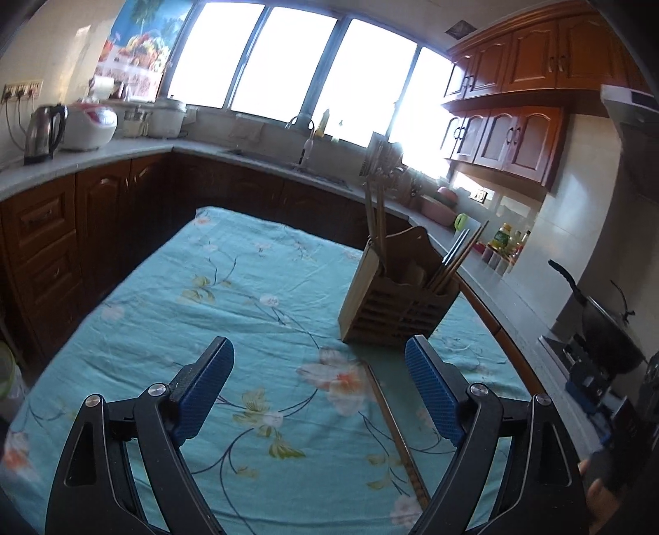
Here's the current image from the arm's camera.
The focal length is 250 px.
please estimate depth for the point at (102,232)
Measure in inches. About 32.1 in from the camera.
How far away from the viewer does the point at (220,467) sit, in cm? It's roughly 15.5 cm from the lens.
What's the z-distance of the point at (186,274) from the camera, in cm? About 36.7 cm from the camera.
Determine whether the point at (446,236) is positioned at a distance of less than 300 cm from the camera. yep
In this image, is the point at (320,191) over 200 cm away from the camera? nope
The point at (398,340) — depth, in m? The point at (398,340) sits about 0.372 m away.
